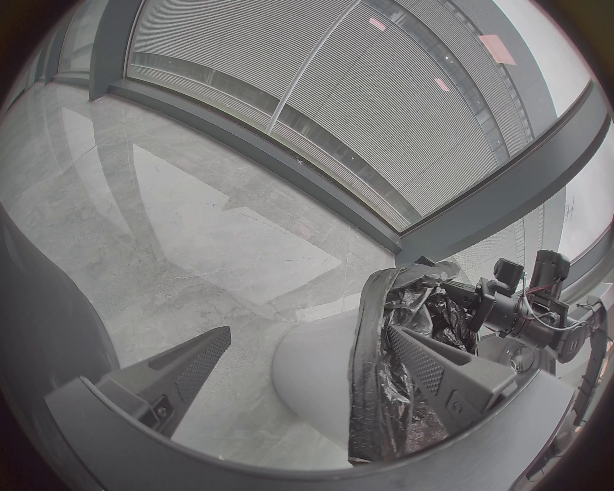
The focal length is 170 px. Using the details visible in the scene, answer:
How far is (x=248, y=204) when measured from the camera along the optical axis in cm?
36.7

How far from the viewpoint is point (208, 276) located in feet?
0.862

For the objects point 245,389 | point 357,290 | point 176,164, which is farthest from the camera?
point 357,290

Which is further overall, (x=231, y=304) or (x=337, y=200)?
(x=337, y=200)

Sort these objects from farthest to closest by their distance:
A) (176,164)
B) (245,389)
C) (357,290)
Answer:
1. (357,290)
2. (176,164)
3. (245,389)

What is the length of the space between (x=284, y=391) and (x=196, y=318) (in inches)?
7.52

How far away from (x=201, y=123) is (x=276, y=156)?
23.9cm

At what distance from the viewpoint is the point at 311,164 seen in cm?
49.6

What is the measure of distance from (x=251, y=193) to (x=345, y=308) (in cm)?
37.1

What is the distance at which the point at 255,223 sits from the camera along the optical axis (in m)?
0.358

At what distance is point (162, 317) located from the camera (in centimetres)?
19.2

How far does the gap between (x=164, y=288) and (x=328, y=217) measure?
445 mm

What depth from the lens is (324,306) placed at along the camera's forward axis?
366 mm

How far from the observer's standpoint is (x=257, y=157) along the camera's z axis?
0.419 m

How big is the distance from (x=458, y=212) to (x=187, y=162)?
2.640 feet

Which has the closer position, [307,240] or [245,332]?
[245,332]

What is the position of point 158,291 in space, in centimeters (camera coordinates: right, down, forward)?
(-24.1, 7.4, 20.3)

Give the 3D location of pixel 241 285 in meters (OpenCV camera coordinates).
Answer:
(-0.123, 0.074, 0.288)

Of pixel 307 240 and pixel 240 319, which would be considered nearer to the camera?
pixel 240 319

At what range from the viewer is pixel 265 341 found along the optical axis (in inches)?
10.52

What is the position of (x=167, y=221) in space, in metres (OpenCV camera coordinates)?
(-0.261, -0.046, 0.248)

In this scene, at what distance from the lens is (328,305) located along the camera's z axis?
37.4 cm

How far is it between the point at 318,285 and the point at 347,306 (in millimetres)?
102
